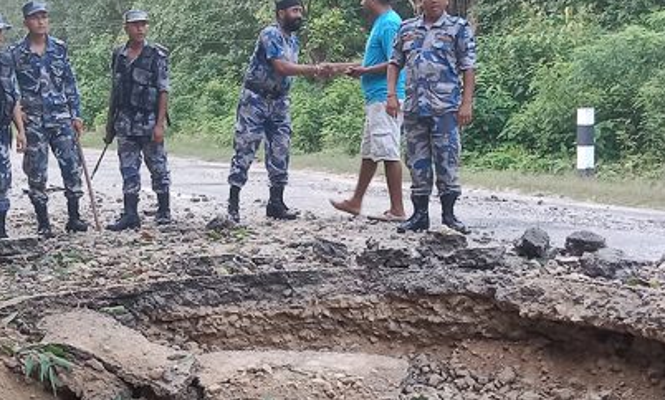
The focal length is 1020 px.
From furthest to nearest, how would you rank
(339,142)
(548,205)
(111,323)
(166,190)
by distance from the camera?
(339,142) → (548,205) → (166,190) → (111,323)

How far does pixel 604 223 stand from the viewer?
8.09m

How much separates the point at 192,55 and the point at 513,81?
1111cm

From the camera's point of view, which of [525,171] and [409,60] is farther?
[525,171]

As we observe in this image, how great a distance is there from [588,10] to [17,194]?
9754 mm

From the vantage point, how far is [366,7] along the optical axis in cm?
774

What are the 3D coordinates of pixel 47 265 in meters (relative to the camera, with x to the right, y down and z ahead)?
(-1.74, 0.40, 6.34)

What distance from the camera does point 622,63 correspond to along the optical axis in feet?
44.4

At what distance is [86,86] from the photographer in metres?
26.9

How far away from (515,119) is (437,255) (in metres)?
8.81

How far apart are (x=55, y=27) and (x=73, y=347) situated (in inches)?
1130

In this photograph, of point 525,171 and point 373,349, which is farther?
point 525,171

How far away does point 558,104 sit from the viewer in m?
14.0

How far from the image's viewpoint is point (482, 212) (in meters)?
8.83

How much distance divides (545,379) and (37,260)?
3219 millimetres

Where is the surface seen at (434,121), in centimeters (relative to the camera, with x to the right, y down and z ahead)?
(70, -54, 709)

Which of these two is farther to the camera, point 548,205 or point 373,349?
point 548,205

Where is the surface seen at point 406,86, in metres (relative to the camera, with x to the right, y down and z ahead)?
(0.51, -0.78, 7.15)

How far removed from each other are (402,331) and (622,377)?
4.11 ft

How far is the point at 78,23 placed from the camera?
103ft

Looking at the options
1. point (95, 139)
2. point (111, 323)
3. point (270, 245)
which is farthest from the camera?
point (95, 139)

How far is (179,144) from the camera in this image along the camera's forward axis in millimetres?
19300

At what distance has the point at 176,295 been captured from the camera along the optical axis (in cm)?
574
